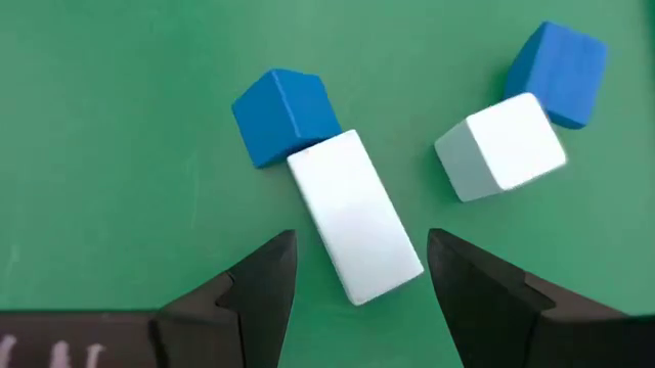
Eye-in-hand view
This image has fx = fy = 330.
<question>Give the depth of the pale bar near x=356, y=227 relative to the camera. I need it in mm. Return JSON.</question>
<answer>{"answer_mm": 118}</answer>
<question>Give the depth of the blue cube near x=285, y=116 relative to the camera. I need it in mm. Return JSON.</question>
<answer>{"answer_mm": 119}</answer>
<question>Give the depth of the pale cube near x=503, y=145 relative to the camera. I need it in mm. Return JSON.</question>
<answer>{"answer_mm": 112}</answer>
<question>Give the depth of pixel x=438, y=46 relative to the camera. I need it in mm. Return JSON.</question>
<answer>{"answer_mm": 151}</answer>
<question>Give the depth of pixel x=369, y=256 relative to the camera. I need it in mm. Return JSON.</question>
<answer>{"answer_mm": 116}</answer>
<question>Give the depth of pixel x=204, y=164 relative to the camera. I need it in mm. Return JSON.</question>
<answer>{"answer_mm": 132}</answer>
